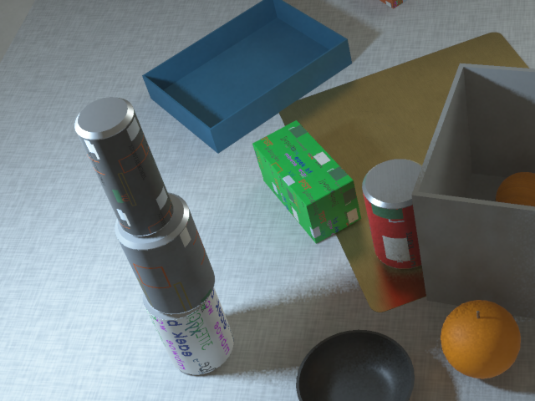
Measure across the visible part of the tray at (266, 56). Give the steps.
Physical size ~ 24.8 cm
Edges: (175, 117), (319, 22)
Size in pixels = sqrt((319 - 175)**2 + (117 - 22)**2) = 173 px
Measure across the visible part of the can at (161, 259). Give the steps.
Physical size ~ 7.1 cm
Edges: (135, 272), (201, 241)
Size in pixels = sqrt((201 - 135)**2 + (272 - 241)**2) = 73 px
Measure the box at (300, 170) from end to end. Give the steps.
Physical size ~ 15.1 cm
Edges: (270, 134), (346, 226)
Size in pixels = sqrt((346 - 270)**2 + (226 - 134)**2) = 119 px
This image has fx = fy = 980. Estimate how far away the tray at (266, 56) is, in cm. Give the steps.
Distance from the camera = focal length * physical size / size in pixels = 980 * 24.8 / 173 = 140.5 cm
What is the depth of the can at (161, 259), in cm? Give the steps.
Distance from the camera = focal length * physical size / size in pixels = 980 * 7.1 / 73 = 95.3 cm
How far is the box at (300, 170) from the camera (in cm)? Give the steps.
Distance from the camera = focal length * physical size / size in pixels = 980 * 15.1 / 119 = 124.4 cm
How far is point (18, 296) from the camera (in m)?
1.20
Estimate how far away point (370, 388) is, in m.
1.00
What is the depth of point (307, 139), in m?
1.19
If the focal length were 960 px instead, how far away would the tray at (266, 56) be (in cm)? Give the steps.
Distance from the camera = focal length * physical size / size in pixels = 960 * 24.8 / 173 = 137.6 cm
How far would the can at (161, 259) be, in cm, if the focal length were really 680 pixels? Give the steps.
Distance from the camera = focal length * physical size / size in pixels = 680 * 7.1 / 73 = 66.1 cm
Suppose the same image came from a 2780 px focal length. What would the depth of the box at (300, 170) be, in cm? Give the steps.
Distance from the camera = focal length * physical size / size in pixels = 2780 * 15.1 / 119 = 352.8 cm
